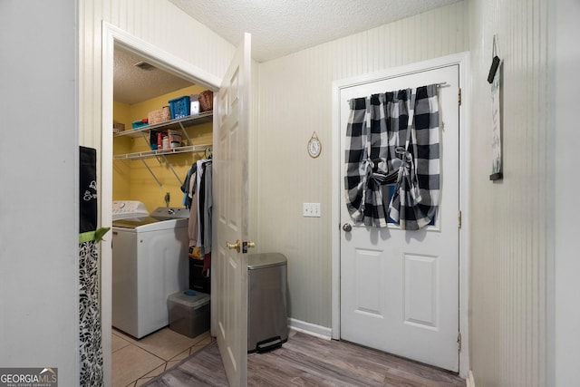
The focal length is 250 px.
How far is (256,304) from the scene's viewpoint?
2020 mm

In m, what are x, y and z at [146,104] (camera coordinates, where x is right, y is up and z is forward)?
(-2.13, 1.32, 3.70)

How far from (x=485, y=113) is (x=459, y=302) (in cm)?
128

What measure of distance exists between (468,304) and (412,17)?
6.83ft

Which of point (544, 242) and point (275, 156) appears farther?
point (275, 156)

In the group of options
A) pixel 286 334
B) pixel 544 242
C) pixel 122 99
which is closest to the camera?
pixel 544 242

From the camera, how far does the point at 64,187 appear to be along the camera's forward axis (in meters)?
0.43

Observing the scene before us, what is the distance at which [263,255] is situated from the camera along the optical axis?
2.33 meters

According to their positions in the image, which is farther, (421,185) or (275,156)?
(275,156)

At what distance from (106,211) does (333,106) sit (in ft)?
5.95

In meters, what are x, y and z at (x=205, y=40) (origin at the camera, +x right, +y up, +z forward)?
(-0.69, 1.24, 2.02)

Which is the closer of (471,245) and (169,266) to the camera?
(471,245)

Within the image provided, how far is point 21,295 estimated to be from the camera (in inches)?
15.0

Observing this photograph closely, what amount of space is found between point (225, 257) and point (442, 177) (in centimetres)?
170

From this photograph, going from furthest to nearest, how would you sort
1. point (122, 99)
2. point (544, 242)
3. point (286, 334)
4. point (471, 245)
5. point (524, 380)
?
point (122, 99) > point (286, 334) > point (471, 245) > point (524, 380) > point (544, 242)

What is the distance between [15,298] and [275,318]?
1958mm

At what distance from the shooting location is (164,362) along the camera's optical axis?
1901mm

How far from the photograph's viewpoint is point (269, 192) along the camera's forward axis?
2527 mm

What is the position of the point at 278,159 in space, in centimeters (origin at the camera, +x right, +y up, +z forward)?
(-11, 33, 245)

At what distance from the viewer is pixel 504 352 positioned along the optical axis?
2.60ft

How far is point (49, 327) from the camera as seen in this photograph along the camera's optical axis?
409mm

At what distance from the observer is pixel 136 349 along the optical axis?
2051 millimetres

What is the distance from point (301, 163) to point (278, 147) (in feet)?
1.02
